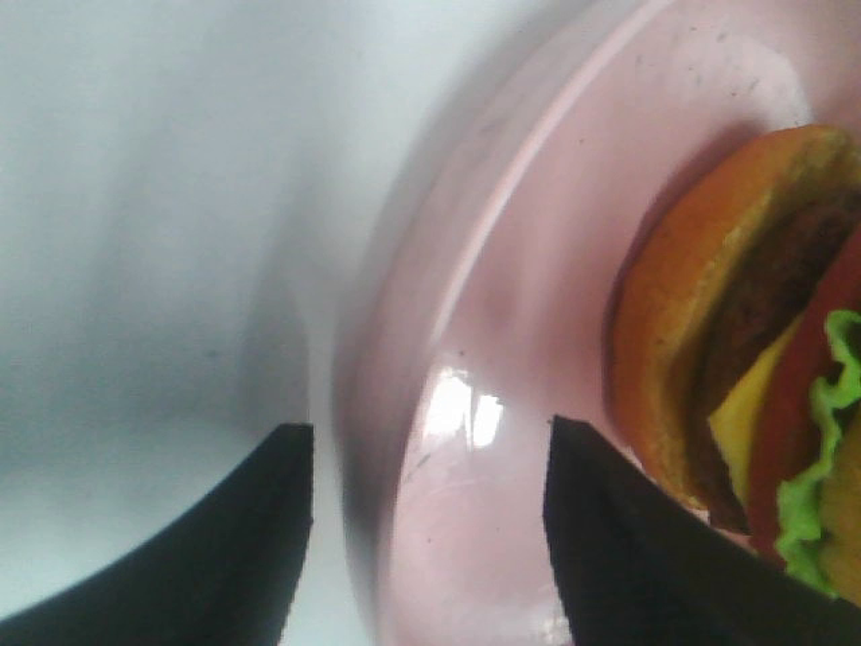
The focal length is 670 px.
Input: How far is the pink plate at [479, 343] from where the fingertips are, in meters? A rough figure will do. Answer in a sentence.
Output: The Euclidean distance from the gripper fingertips to the pink plate at [479, 343] is 0.04 m.
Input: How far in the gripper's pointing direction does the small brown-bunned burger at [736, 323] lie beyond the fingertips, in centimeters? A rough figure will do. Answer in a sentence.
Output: The remaining forward travel before the fingers are even with the small brown-bunned burger at [736, 323] is 4 cm.
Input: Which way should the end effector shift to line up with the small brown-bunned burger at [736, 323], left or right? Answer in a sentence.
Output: With respect to the fingers, the small brown-bunned burger at [736, 323] is located on the right.
